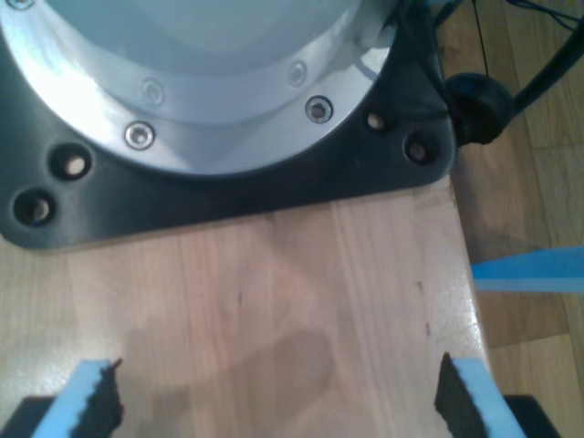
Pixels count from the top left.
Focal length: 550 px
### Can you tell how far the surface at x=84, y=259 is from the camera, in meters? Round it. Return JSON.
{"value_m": 0.17}

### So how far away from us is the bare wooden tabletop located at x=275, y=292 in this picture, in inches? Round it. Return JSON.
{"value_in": 7}

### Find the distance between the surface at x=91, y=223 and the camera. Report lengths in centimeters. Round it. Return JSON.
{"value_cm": 17}

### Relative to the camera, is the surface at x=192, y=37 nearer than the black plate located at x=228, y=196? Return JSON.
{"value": true}

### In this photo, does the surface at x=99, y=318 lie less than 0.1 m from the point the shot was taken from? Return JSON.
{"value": false}

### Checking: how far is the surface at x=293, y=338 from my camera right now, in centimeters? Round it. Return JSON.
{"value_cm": 18}

